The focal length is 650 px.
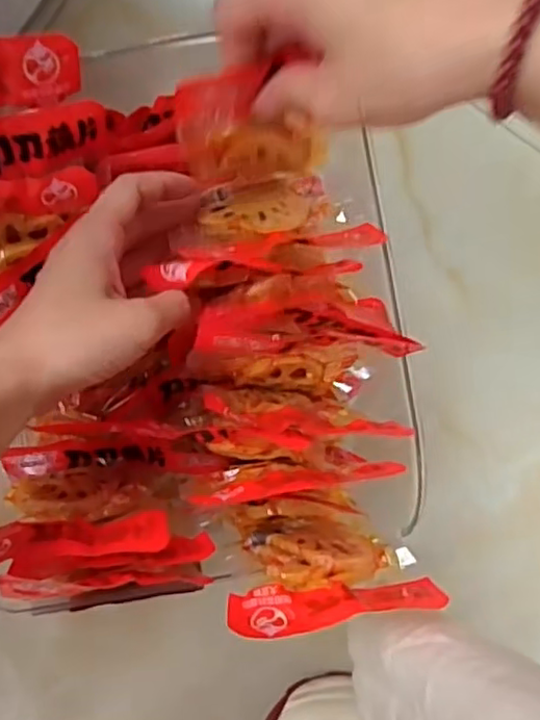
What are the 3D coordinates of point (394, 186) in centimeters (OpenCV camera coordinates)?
(8.9, -12.6, 50.6)

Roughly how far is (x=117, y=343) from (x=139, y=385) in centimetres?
13.4

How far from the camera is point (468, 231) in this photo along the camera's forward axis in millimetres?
499

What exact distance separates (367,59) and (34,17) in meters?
0.328

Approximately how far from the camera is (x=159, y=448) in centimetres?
38.8

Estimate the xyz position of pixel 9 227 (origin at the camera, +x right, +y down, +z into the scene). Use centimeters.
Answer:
(-13.6, -6.9, 32.9)

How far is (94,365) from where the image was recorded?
0.264 m

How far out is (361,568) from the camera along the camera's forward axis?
0.343 m

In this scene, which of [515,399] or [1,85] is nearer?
[1,85]

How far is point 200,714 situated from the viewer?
473 mm

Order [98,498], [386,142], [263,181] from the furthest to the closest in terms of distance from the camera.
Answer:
[386,142] → [263,181] → [98,498]

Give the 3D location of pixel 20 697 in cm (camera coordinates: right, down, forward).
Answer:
(-17.7, 24.0, 42.6)

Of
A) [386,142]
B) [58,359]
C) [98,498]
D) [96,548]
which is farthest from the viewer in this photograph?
[386,142]

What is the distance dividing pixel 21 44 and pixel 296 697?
0.429 metres

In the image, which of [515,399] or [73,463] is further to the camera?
[515,399]

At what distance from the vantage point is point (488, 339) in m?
0.505

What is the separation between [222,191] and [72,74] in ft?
0.333

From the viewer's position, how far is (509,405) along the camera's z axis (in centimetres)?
50.7

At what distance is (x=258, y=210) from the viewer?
0.358 meters

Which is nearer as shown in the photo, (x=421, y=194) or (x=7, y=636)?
(x=7, y=636)

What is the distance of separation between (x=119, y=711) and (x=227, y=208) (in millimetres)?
367

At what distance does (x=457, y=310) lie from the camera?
0.507 m

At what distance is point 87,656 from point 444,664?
0.915 feet
